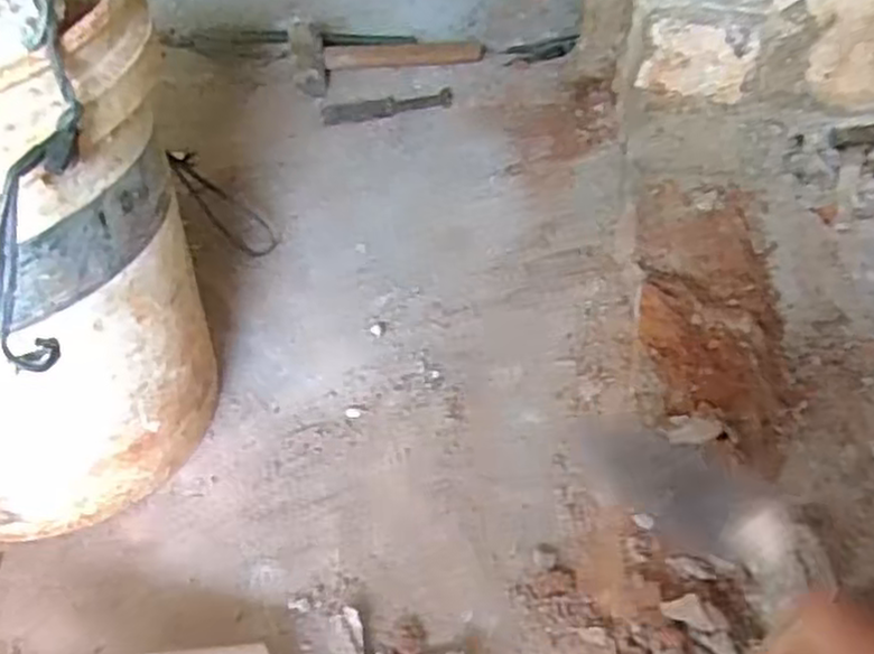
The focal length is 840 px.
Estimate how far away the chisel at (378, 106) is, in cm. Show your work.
Endpoints: (321, 116), (453, 97)
Physical size ≈ 16.5 cm
Apparent size = sqrt((453 - 321)^2 + (116 - 97)^2) = 133 px
Distance from the camera = focal length * physical size / apparent size = 840 * 16.5 / 133 = 104.2 cm
